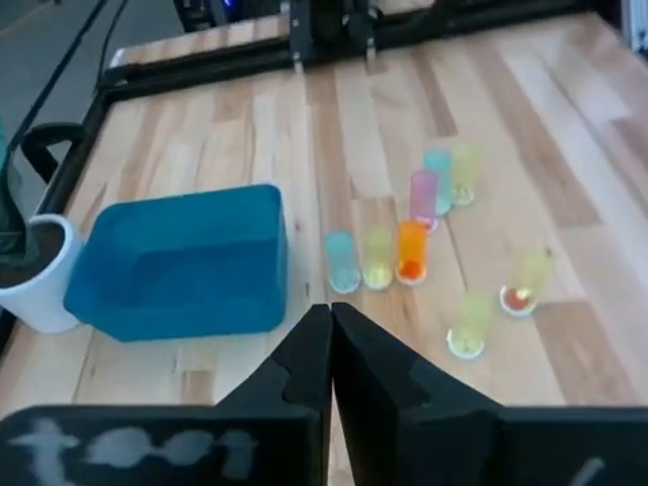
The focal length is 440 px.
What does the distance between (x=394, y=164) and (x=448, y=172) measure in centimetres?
8.3

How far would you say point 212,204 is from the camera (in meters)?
0.41

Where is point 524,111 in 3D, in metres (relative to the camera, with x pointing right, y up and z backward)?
(0.230, 0.152, -0.520)

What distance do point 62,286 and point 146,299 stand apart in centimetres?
7.5

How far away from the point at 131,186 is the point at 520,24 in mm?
583

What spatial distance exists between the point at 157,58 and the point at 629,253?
731 millimetres

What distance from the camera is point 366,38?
2.067ft

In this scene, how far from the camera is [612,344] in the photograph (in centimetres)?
33.5

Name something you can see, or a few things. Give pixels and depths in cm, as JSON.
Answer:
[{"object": "green plant", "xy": [30, 270], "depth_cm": 37.7}, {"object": "teal basket", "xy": [184, 263], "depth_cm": 44.1}]

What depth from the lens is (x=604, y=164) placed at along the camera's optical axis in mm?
451

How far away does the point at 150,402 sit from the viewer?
0.35 metres

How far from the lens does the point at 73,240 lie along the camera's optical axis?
391 millimetres

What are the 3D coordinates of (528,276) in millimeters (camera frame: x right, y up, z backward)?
(153, -25, -339)

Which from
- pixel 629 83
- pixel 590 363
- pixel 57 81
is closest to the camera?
pixel 590 363

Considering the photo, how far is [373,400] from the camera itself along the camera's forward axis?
7.0 centimetres

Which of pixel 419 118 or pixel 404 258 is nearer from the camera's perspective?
pixel 404 258

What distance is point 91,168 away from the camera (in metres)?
0.57

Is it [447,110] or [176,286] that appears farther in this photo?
[447,110]
